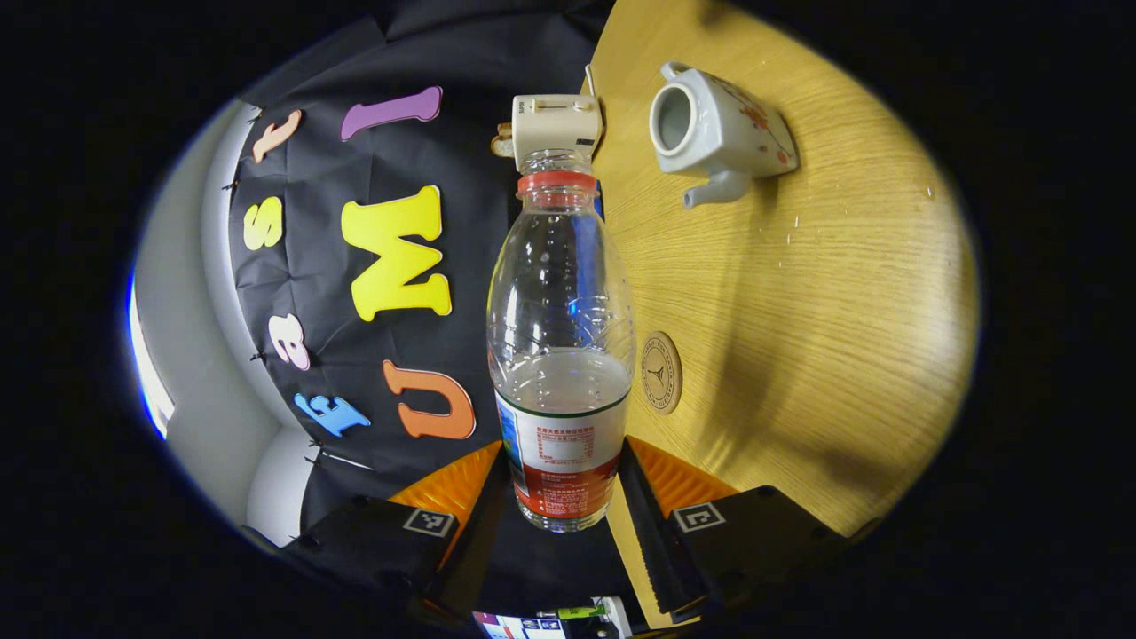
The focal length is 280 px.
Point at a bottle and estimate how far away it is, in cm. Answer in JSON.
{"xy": [557, 309], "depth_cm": 9.5}
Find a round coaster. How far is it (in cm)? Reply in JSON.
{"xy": [660, 366], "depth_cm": 29.6}
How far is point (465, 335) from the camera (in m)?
0.626
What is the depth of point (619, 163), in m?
0.353
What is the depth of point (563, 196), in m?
0.097
